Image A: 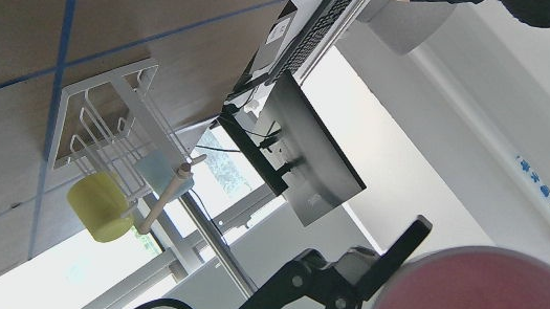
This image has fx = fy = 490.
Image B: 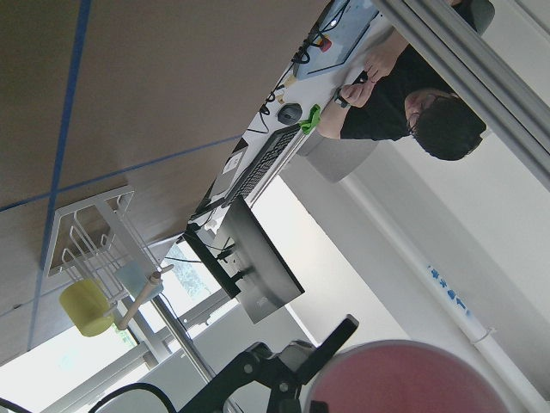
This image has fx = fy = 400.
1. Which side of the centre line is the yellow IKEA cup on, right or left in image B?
left
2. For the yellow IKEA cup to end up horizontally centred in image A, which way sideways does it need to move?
right
